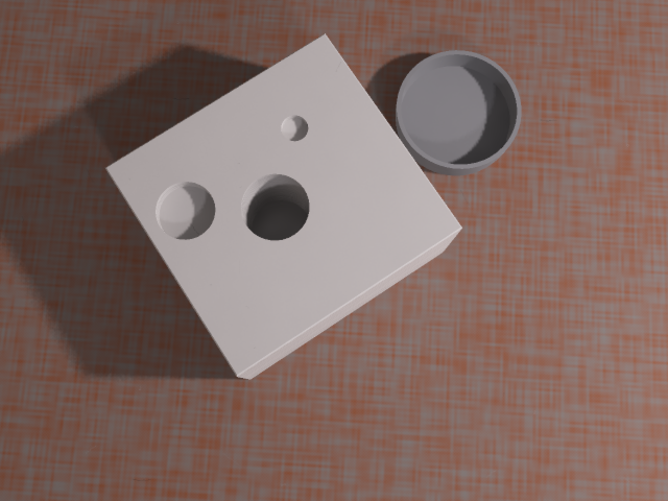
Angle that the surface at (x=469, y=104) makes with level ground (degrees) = 0 deg
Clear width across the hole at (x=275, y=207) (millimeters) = 26 millimetres
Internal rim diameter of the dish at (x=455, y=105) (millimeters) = 50 millimetres
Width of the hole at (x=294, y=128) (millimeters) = 10 millimetres
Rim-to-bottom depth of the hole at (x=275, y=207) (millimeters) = 40 millimetres
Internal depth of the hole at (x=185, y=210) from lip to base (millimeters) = 6 millimetres
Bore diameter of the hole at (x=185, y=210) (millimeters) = 22 millimetres
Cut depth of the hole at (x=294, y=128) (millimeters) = 4 millimetres
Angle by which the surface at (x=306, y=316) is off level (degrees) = 0 deg
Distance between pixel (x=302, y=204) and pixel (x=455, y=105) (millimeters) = 86 millimetres
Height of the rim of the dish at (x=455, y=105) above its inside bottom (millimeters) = 11 millimetres
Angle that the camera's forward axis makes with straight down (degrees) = 11 deg
